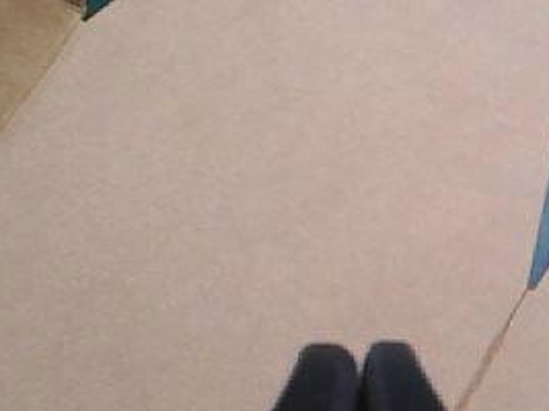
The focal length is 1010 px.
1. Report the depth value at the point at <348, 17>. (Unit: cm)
38.1
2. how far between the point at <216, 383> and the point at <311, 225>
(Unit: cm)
6.2
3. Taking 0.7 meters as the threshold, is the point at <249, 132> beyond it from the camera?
Nope
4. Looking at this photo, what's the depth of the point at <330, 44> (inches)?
14.8
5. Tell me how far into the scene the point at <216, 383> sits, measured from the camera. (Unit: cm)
32.8
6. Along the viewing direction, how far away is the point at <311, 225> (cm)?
35.0
